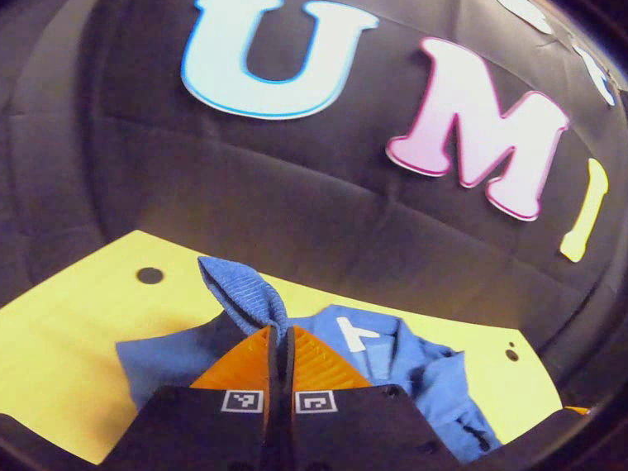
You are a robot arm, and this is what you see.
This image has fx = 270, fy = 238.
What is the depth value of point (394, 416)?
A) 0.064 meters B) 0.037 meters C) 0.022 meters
A
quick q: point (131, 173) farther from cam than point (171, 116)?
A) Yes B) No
A
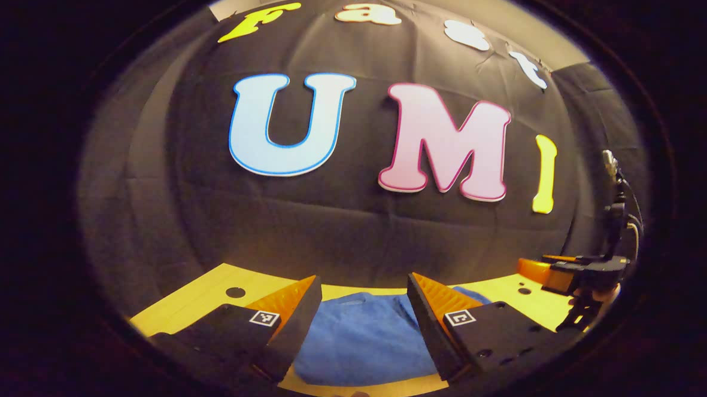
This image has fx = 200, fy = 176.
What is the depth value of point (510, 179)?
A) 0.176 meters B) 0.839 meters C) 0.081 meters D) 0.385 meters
D
